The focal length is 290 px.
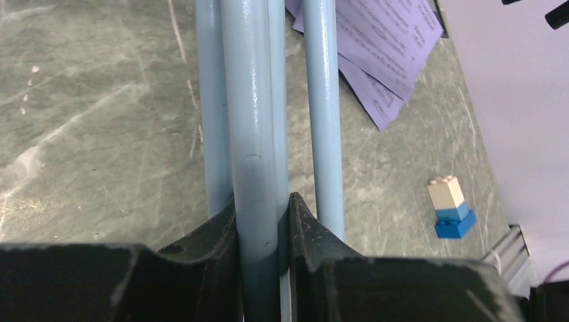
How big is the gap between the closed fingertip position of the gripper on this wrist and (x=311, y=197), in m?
0.154

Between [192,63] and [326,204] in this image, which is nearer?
[326,204]

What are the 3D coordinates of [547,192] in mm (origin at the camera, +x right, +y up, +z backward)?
(515, -57, -559)

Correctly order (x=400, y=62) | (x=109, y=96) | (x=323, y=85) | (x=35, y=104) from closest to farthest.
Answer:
(x=323, y=85) → (x=35, y=104) → (x=109, y=96) → (x=400, y=62)

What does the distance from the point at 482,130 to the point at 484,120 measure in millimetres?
22

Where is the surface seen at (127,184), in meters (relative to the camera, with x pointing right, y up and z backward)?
(-0.110, -0.015, -0.203)

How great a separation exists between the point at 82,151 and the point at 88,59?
68mm

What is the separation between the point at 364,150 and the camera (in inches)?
14.27

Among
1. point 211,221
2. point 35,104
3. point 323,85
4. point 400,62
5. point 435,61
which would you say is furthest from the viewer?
point 435,61

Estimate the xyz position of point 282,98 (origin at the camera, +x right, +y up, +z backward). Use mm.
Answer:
(0, 28, -125)

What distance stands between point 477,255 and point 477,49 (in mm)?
425

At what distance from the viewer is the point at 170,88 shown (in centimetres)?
23.5

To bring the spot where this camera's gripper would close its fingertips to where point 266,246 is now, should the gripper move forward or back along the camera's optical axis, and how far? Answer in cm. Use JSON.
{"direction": "back", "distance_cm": 4.7}

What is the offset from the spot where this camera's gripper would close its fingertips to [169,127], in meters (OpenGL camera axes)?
(-0.084, 0.045, -0.079)

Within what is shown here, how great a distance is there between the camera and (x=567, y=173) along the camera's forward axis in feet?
1.744

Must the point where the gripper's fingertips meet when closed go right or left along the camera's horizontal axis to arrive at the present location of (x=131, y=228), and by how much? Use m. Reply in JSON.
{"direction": "left", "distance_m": 0.099}

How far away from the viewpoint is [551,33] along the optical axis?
517mm

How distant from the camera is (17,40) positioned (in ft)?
0.600

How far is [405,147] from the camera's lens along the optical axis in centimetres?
41.9

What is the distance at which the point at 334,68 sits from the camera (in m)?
0.133

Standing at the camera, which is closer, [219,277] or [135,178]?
[219,277]

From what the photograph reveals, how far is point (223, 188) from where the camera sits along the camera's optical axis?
14.3cm

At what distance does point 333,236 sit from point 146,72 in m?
0.207

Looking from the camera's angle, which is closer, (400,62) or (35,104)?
(35,104)

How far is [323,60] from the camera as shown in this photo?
0.132 metres

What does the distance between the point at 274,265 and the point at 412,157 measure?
14.87 inches

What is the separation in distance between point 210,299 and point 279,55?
0.097m
